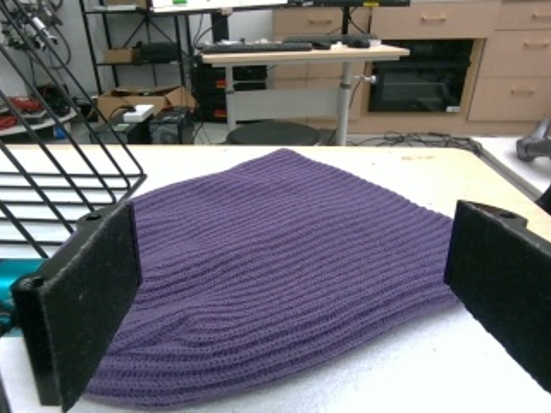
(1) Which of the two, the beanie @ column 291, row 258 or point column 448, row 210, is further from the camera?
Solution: point column 448, row 210
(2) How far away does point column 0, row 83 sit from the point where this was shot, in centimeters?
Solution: about 261.3 cm
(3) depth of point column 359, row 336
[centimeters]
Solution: about 17.7 cm
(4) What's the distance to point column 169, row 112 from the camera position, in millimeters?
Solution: about 1916 mm
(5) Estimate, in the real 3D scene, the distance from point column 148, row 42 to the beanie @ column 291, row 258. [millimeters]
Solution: about 3490 mm
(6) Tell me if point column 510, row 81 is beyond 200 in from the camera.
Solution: no
